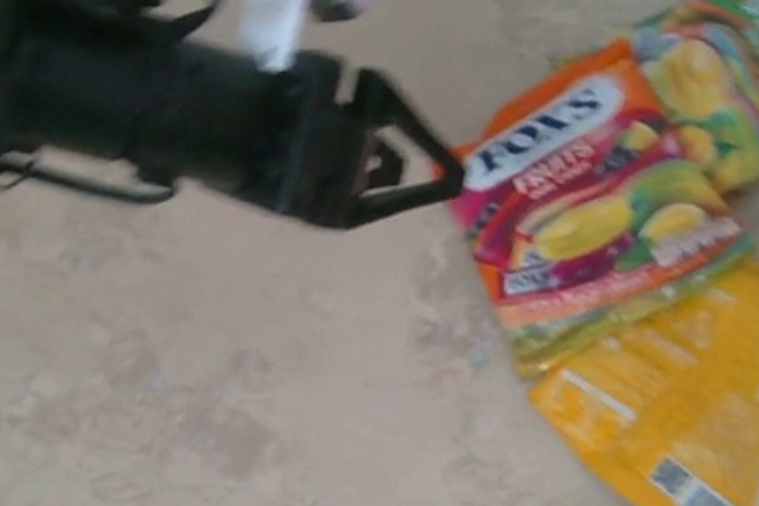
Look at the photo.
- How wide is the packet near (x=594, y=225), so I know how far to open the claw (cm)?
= 12.2
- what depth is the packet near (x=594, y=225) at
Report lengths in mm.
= 434
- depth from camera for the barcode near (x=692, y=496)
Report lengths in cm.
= 38.1
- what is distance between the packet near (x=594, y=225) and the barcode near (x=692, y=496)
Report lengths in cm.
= 14.9
